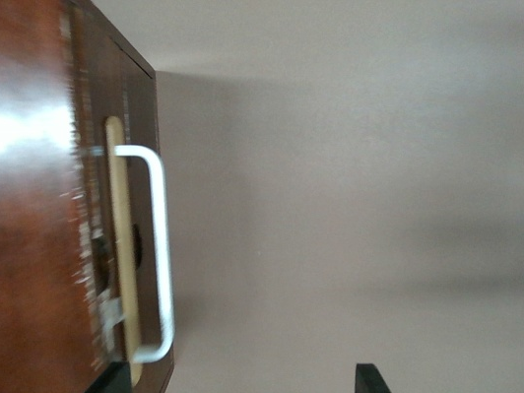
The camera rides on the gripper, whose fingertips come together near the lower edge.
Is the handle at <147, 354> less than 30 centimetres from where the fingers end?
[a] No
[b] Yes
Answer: b
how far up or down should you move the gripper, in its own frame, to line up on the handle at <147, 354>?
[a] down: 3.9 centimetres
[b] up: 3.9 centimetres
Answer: a
